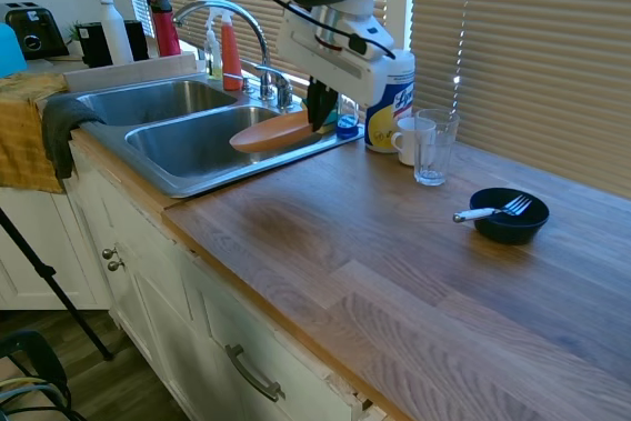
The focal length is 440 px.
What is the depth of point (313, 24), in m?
0.641
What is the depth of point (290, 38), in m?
0.705
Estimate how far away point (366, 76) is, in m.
0.656
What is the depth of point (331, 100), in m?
0.739
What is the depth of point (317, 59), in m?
0.694
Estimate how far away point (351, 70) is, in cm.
66.9
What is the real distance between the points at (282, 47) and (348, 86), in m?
0.137
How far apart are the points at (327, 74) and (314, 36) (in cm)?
6.0
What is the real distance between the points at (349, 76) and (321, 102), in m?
0.083
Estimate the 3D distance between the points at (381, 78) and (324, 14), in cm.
12.0
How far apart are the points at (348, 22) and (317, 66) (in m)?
0.102
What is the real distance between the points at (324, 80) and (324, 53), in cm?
4.1
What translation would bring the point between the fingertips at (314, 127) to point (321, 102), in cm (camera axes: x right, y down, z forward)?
1.6, -3.2, -4.8
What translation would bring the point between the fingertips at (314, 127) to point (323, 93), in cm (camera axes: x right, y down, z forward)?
2.0, -4.3, -5.9
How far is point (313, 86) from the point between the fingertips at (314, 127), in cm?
7.9
